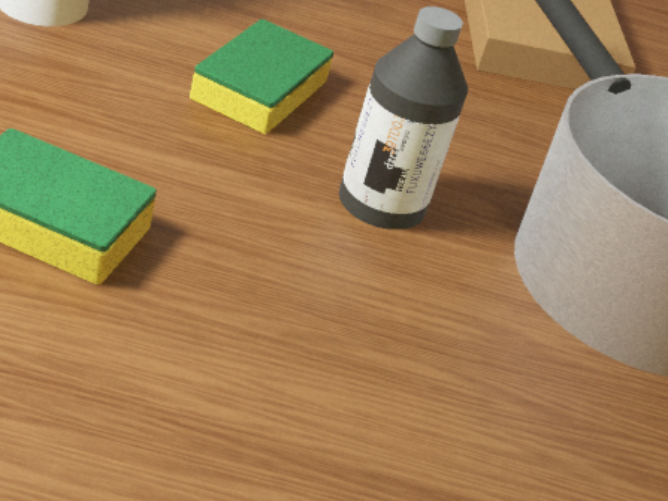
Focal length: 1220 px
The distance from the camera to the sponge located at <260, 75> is 37.2 inches.
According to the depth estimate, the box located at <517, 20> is 43.7 inches from the camera.
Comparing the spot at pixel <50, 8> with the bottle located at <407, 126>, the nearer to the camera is the bottle located at <407, 126>.
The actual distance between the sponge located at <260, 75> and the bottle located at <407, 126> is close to 6.6 inches.
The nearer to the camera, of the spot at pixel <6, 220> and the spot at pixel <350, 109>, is the spot at pixel <6, 220>.
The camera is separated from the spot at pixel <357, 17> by 44.1 inches.
